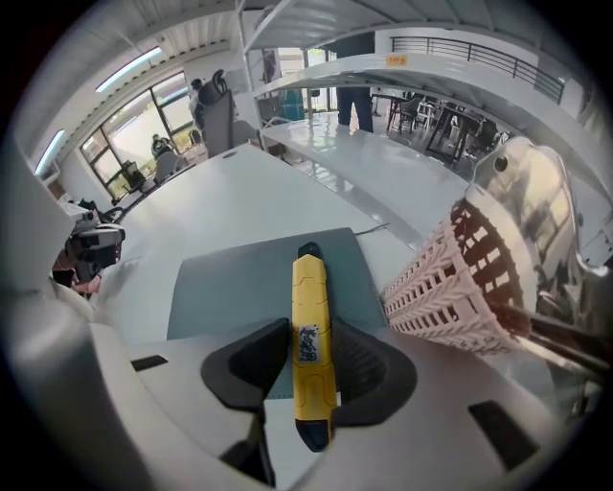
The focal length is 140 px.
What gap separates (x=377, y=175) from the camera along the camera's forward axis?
540 millimetres

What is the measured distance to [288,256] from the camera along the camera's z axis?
0.153 meters

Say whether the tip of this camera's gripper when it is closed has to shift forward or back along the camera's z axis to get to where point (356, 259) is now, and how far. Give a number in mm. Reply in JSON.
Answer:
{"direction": "forward", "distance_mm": 37}

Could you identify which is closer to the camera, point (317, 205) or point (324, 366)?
point (324, 366)

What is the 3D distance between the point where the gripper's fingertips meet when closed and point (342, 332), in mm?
37

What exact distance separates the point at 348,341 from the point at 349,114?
1.991 m

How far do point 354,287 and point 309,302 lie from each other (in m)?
0.047

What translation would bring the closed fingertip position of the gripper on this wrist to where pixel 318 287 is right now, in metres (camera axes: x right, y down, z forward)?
(0.015, -0.022, 0.002)

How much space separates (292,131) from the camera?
3.285ft

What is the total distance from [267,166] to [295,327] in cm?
36.7

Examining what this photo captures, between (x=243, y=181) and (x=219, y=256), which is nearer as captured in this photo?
(x=219, y=256)

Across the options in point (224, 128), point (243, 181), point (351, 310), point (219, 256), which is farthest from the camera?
point (224, 128)

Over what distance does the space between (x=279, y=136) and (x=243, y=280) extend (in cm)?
120.4

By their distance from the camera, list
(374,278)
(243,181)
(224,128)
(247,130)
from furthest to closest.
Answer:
(247,130) → (224,128) → (243,181) → (374,278)

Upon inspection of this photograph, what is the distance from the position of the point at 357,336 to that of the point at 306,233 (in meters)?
0.134

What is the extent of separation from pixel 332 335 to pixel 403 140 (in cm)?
341.3

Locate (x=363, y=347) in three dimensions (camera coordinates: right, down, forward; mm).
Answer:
(32, 58, 71)

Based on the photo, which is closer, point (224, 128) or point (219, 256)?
point (219, 256)

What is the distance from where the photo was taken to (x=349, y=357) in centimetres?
7.7

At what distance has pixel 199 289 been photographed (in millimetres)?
141

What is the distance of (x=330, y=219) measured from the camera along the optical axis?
19.7 cm

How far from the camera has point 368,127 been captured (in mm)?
1188

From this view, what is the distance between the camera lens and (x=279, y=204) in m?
0.231

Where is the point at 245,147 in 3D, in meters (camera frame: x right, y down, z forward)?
(-0.248, -0.398, 0.483)

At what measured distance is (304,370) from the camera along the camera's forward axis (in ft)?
0.280

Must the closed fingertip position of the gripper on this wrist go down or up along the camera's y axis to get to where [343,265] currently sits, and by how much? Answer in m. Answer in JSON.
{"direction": "up", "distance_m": 0.035}

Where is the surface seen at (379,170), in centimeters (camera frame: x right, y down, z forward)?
(32.0, -34.4, 56.5)
